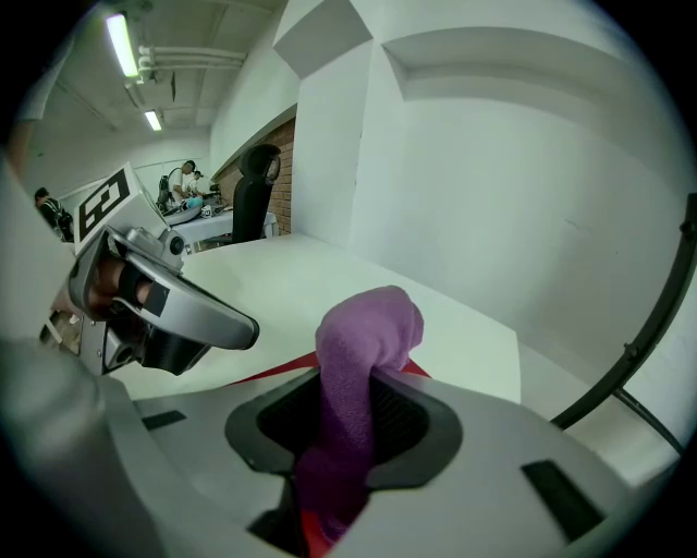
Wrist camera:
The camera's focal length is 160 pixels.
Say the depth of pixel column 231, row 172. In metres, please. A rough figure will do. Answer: Roughly 1.97 metres.
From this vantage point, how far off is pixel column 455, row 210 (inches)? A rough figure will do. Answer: Roughly 17 inches.
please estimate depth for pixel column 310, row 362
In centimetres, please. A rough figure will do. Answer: Roughly 13 centimetres.
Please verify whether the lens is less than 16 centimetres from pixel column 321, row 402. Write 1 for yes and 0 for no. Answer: 1
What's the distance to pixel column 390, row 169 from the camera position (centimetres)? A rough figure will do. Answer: Roughly 49 centimetres.
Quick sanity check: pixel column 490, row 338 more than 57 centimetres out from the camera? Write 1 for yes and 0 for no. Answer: 0
